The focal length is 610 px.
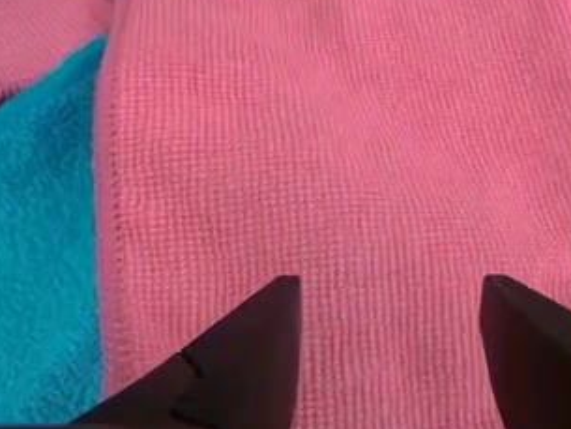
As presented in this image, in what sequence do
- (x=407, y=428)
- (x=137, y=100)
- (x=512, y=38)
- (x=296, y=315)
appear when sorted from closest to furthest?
(x=296, y=315), (x=407, y=428), (x=137, y=100), (x=512, y=38)

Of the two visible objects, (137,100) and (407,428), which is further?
(137,100)

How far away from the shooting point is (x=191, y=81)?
0.525ft

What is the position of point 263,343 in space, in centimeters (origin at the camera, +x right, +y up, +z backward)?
(-0.3, -1.6, -7.9)

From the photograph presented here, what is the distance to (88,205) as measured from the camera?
16.0cm

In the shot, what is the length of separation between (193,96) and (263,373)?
9.8 cm

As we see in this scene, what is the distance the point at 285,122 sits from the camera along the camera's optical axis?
0.521 feet

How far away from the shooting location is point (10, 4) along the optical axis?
17.2 centimetres

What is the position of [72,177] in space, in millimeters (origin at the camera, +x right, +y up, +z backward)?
(-54, 10, -162)

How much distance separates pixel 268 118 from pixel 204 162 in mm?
21

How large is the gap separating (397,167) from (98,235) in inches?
2.97

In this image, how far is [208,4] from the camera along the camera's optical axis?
17.8 centimetres

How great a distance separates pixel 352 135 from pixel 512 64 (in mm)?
57

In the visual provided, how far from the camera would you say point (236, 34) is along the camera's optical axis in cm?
17.3

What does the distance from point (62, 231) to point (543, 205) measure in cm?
12.4

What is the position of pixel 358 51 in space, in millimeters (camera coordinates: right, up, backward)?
(22, 48, -177)

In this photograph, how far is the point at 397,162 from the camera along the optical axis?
15.9cm

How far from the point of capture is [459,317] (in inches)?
5.59

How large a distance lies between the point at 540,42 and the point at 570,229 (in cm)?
6.0

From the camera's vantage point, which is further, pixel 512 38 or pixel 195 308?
pixel 512 38

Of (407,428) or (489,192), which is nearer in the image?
(407,428)

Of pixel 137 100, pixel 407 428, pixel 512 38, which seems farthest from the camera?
pixel 512 38

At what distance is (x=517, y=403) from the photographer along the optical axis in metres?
0.090
